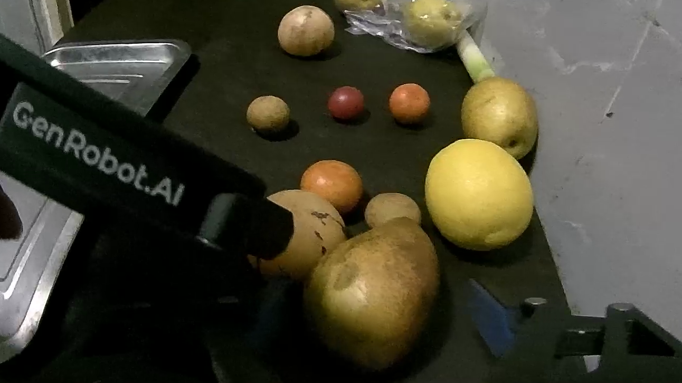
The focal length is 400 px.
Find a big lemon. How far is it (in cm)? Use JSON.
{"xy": [479, 199], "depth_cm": 18.7}
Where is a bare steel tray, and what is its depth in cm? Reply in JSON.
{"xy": [128, 80], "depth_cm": 28.4}
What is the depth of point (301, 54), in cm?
33.4
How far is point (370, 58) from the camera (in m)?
0.35
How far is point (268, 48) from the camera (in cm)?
34.5
